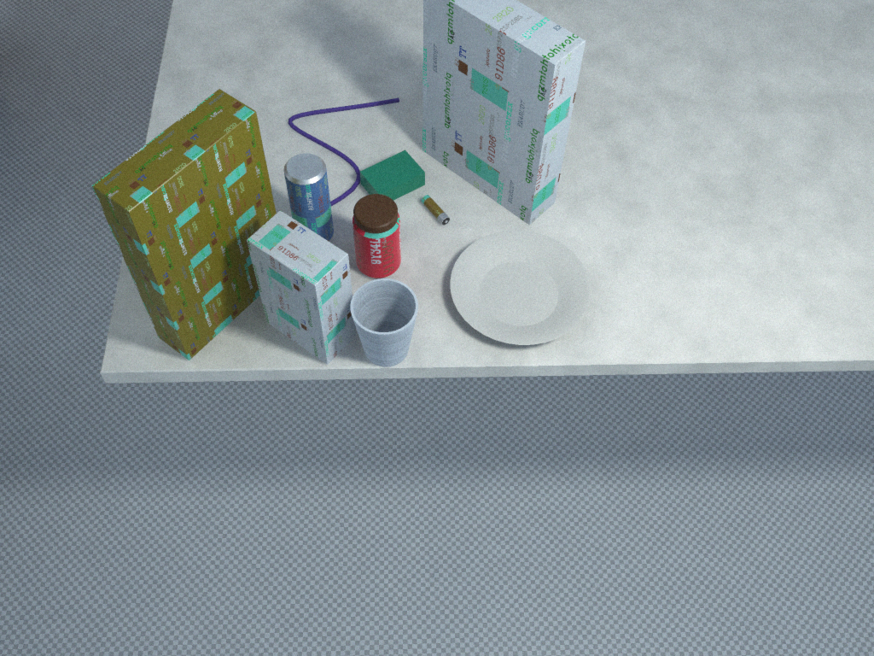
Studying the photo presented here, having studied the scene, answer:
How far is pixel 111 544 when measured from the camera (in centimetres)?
187.9

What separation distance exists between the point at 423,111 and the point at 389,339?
380 mm

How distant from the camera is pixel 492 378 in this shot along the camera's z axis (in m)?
2.107

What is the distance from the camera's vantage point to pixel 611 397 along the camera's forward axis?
208.6 centimetres

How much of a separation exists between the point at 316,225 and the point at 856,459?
1406 millimetres

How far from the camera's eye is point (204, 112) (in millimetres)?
989

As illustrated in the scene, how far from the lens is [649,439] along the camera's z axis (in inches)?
79.93

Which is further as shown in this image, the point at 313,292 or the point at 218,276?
the point at 218,276

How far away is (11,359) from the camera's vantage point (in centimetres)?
211.2

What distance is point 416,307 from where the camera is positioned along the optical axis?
1091 mm

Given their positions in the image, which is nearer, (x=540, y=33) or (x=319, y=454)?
(x=540, y=33)

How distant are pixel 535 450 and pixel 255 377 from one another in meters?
0.975

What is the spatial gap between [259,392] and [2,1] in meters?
1.625

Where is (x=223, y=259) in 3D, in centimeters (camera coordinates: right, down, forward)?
(-25.4, -8.2, 109.4)

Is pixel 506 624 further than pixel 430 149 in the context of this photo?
Yes

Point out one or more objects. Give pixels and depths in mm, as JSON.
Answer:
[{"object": "block", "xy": [393, 176], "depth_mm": 1293}, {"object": "can", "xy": [309, 193], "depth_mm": 1160}]

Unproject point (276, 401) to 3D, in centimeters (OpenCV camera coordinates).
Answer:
(-35.9, 16.6, 206.4)

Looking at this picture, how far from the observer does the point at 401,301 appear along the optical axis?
3.711 feet
